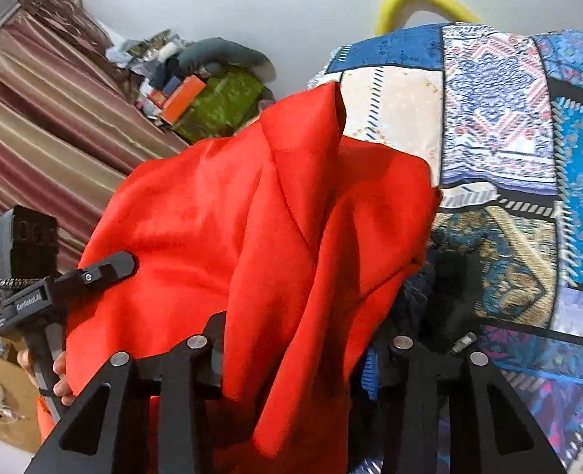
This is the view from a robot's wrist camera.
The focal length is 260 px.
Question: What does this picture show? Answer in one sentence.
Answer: A black gripper is holding up a bunched red cloth above a colourful patchwork cover, with striped fabric and a pile of assorted items in the background.

Question: closer one? the surface at (509, 223) / the red garment at (268, 244)
Answer: The red garment at (268, 244)

Question: What's the range from the camera to the surface at (387, 187)?
Answer: 92 mm

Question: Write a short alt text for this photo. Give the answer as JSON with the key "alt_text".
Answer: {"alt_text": "Red fabric held by a black gripper over a patchwork-patterned cover"}

Question: At what distance from the camera does the surface at (250, 115) appear?
Answer: 1377 mm

Question: Let me know the depth of the surface at (459, 207).
Answer: 246 mm

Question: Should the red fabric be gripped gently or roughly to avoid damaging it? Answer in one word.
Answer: Gently

